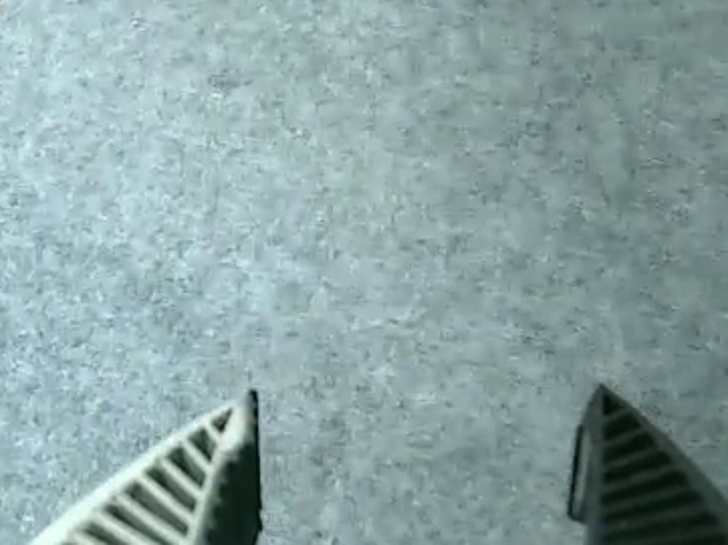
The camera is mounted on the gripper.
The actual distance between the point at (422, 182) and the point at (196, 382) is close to 10 centimeters.
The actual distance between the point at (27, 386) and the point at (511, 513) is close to 17 centimeters.
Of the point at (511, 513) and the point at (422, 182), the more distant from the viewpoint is the point at (422, 182).
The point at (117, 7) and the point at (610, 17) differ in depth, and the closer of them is the point at (610, 17).
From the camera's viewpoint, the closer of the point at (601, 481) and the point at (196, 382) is the point at (601, 481).
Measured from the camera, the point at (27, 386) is 32 centimeters away.
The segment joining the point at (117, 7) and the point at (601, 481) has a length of 33 centimeters.
